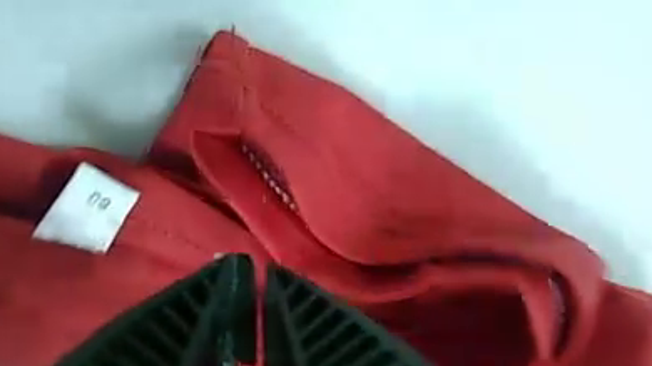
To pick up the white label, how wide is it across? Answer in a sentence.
I'd put it at 15 millimetres.

